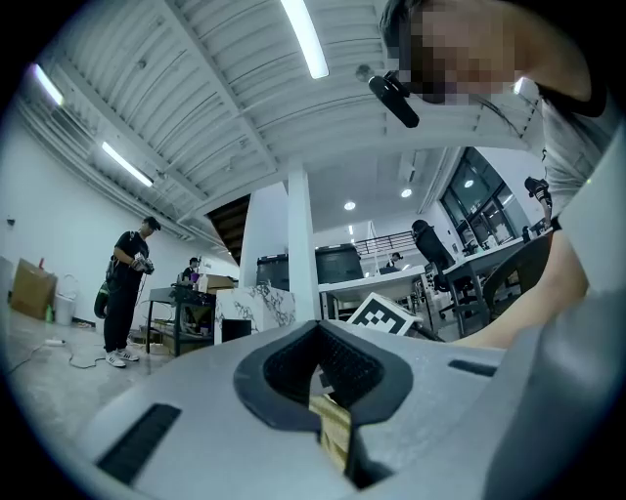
In camera coordinates, point (217,226) has a depth of 10 ft.
Comparing point (419,194) and point (305,164), the more distant object is point (419,194).
The actual distance between point (305,164) and point (339,141) is close to 2 ft.
Point (340,196) has a depth from the camera of 21 ft.
The photo places point (336,158) at a depth of 7 ft.
Point (339,141) appears at a camera distance of 6 ft.
The direct distance between point (336,158) and point (419,194) works out to 22 ft.
The actual distance between point (217,226) and point (412,316) is close to 13 ft.
